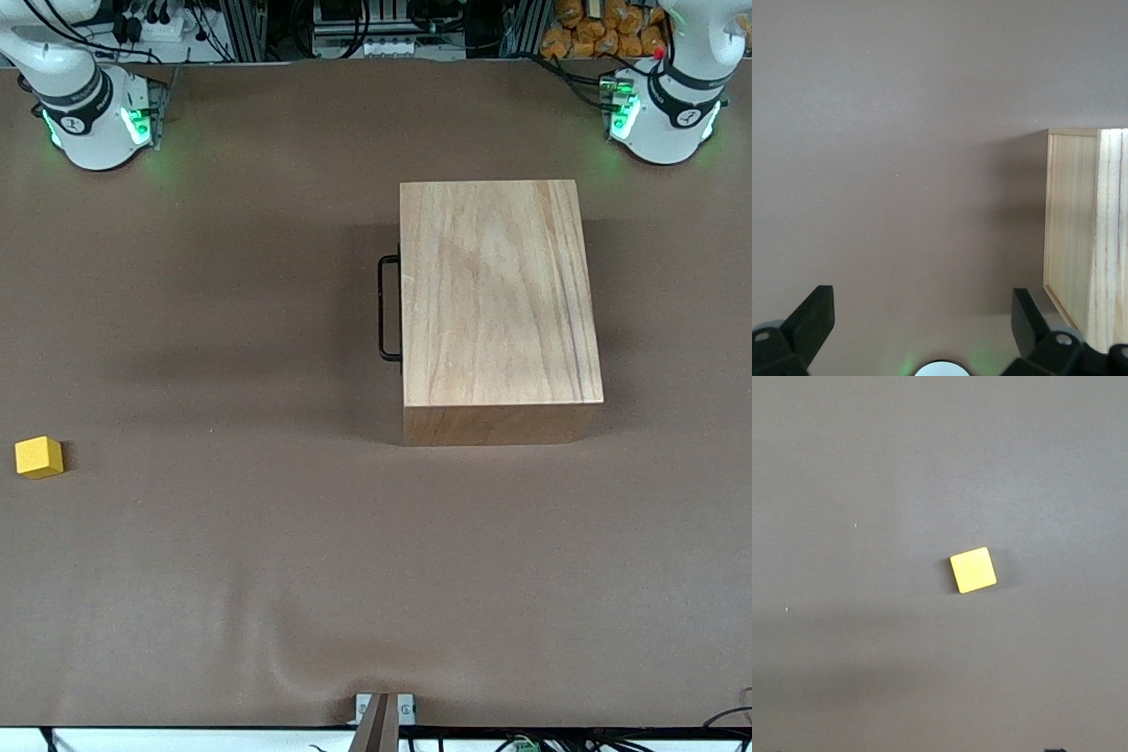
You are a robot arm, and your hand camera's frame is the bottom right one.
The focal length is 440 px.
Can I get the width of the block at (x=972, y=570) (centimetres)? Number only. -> 5.1
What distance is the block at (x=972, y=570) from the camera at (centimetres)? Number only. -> 58.4
